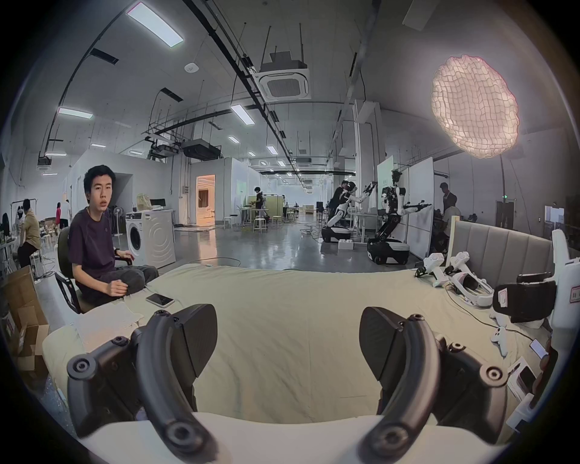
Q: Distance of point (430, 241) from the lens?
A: Roughly 7.1 feet from the viewpoint.
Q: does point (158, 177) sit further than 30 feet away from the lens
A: no
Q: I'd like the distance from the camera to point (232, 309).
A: Approximately 2.0 feet.
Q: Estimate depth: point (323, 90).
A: I'd estimate 14.1 feet.
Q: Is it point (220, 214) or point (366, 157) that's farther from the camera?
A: It's point (220, 214).
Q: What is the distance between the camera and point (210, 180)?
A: The camera is 22.3 feet from point (210, 180).
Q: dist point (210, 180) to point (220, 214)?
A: It's about 5.4 feet.
